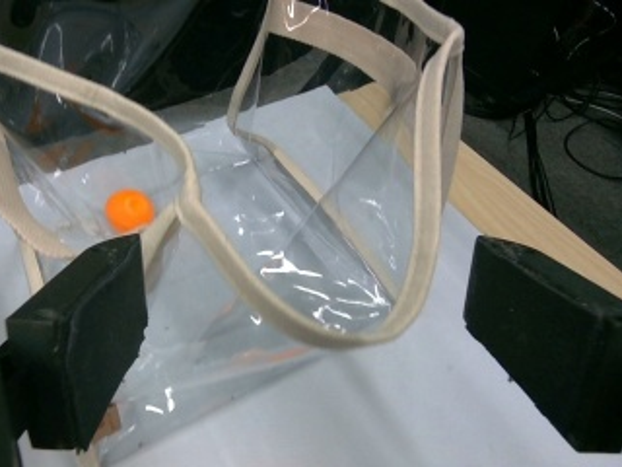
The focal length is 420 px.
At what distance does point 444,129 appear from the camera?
21.1cm

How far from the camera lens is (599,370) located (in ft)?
0.231

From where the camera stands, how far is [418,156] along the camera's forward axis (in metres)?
0.171

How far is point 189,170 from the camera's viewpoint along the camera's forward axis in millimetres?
149

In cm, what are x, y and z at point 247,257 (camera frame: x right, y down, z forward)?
(-5.3, 2.0, 34.8)

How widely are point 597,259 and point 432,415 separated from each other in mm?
236

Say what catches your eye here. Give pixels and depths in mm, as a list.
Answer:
- bag (129,207): 325 mm

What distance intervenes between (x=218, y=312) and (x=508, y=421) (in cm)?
21.1

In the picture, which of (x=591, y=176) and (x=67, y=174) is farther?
(x=591, y=176)

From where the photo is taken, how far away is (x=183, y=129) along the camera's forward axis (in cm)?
41.9

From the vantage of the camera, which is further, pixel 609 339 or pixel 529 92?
pixel 529 92

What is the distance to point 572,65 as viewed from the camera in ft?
5.188

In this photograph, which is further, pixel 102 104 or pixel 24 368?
pixel 102 104

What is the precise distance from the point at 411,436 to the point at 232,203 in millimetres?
233

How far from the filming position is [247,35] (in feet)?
1.119

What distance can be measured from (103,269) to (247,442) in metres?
0.227

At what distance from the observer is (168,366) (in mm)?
286

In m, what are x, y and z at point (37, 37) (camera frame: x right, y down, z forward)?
(-0.154, -0.110, 0.222)
